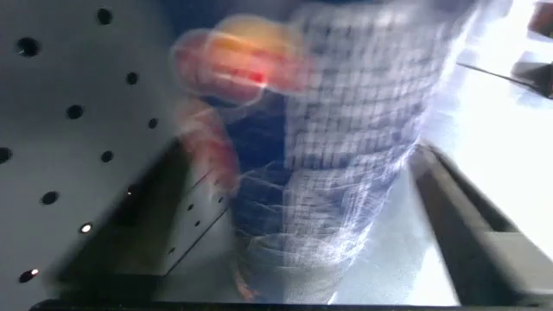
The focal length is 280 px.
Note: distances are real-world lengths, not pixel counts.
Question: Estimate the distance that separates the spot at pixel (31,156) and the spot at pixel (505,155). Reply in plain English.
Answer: The distance is about 37.5cm.

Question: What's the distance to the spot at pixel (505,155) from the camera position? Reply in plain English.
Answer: Roughly 29.1cm from the viewpoint.

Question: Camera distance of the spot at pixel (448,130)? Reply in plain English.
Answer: 31.6cm.

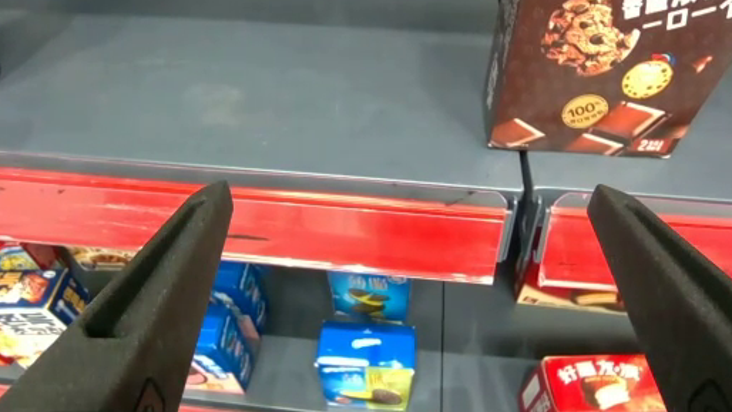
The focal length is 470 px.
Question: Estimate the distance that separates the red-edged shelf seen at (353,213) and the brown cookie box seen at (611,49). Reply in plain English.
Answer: The distance is about 13.1cm.

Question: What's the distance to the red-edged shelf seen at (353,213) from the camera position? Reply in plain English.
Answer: Roughly 22.3cm from the viewpoint.

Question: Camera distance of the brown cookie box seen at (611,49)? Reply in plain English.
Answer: 18.7cm.

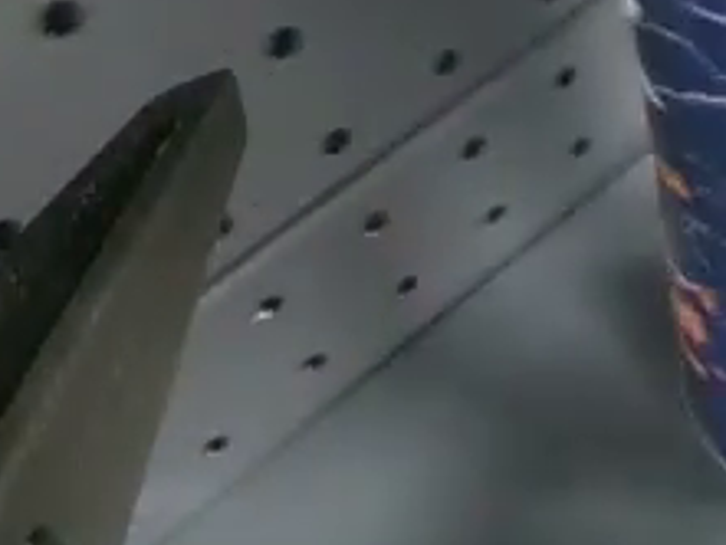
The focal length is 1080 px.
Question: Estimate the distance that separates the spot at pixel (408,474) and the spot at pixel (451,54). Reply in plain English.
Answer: The distance is about 8.4cm.

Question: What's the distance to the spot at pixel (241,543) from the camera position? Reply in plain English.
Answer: Roughly 22.0cm from the viewpoint.

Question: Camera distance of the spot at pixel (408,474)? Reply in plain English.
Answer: 21.9cm.

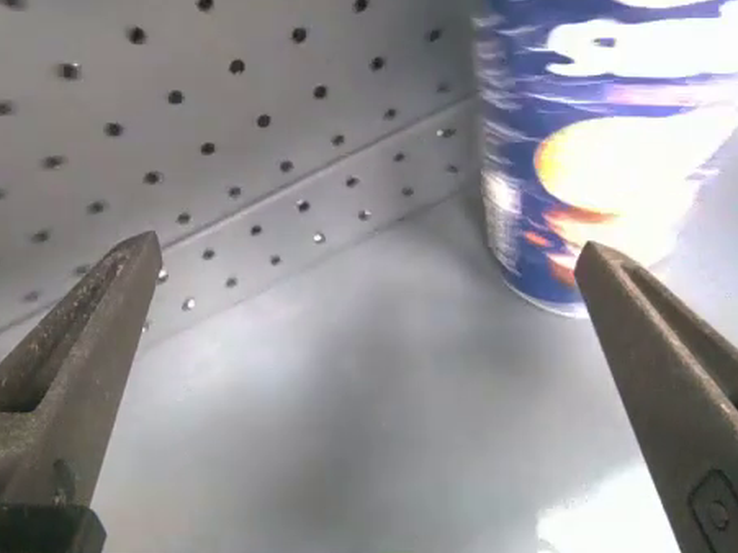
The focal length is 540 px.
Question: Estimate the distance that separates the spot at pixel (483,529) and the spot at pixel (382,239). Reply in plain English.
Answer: The distance is about 13.9cm.

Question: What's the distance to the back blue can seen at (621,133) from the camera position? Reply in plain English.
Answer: Roughly 15.6cm from the viewpoint.

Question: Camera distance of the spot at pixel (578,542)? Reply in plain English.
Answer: 18.6cm.

